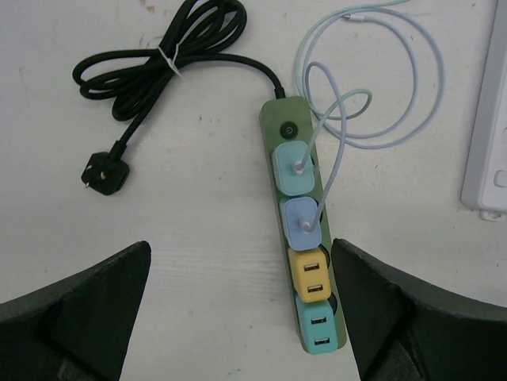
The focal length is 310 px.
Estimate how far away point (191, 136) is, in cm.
31.2
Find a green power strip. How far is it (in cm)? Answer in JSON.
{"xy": [286, 118], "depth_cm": 28.7}
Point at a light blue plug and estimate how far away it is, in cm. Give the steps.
Location: (293, 182)
Edge pixels: (288, 142), (298, 195)
Apparent span = sqrt((298 - 288)**2 + (195 - 142)**2) = 54 px
Real span ~ 4.3 cm
Distance = focal length * real span / apparent span = 310 * 4.3 / 54 = 24.7 cm
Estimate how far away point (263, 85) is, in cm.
31.2
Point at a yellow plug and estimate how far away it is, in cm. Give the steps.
Location: (309, 265)
Edge pixels: (306, 251), (314, 300)
Apparent span = sqrt((314 - 306)**2 + (300 - 251)**2) = 50 px
Real span ~ 4.0 cm
Distance = focal length * real span / apparent span = 310 * 4.0 / 50 = 24.8 cm
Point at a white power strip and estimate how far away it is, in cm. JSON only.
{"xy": [485, 186], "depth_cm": 29.9}
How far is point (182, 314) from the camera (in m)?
0.32
